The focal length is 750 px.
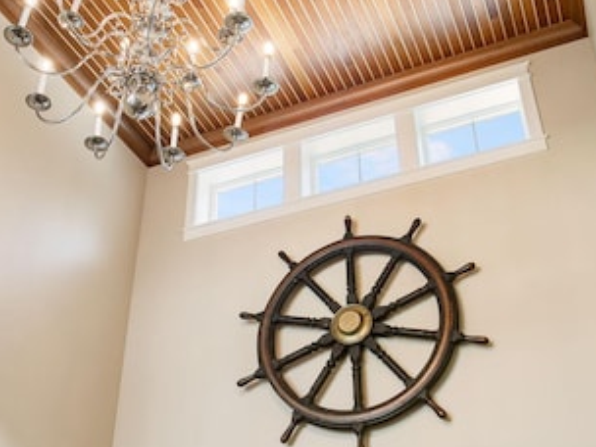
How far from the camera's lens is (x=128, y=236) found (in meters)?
5.39

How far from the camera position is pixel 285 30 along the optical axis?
4.79 metres

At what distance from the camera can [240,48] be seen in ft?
16.1

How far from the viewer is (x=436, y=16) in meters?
4.73

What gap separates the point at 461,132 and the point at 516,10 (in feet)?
2.66

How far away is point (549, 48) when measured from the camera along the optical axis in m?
4.93

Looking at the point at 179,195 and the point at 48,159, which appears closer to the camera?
the point at 48,159

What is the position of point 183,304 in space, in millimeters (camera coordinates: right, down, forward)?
(-780, 553, 5067)

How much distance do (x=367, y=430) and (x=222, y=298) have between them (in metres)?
1.39

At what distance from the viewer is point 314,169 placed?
532cm

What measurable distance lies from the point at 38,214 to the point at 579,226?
3.12 m

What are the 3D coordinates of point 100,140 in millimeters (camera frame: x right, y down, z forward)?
(-805, -338, 3063)

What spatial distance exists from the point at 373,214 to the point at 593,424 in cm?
182

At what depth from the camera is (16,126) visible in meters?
4.44

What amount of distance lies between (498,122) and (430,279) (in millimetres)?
1251

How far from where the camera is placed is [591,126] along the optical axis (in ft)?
14.9

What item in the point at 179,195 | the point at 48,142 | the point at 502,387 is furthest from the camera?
the point at 179,195

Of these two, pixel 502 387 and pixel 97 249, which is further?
pixel 97 249

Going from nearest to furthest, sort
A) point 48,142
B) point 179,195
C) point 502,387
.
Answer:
point 502,387, point 48,142, point 179,195

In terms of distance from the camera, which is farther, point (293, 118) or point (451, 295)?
point (293, 118)

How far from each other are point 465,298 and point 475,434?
78 cm

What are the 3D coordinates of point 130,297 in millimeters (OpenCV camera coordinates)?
(-1181, 519, 5246)

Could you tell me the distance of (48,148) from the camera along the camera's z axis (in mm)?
4673
